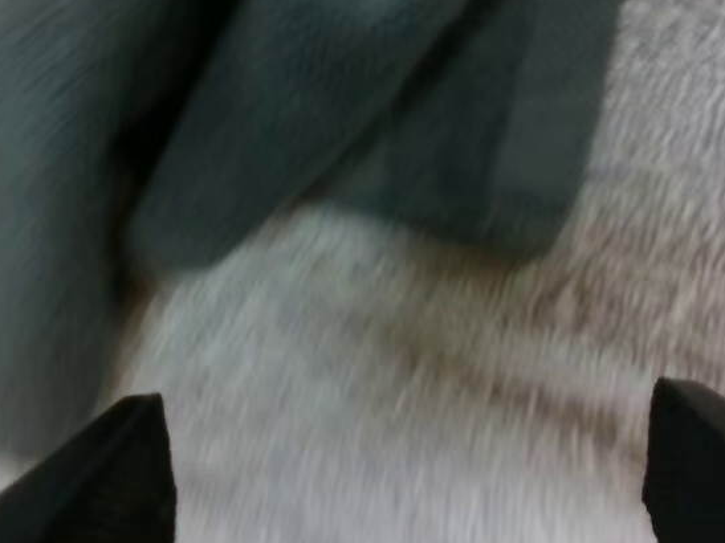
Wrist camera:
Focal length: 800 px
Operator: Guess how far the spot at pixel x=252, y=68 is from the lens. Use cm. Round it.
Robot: 19 cm
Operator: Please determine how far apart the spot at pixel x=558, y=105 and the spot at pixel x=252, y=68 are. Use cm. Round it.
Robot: 7 cm
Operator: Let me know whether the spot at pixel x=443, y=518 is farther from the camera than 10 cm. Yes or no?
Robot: yes
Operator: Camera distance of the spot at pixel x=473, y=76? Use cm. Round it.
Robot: 18 cm
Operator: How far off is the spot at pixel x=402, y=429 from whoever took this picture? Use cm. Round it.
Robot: 19 cm
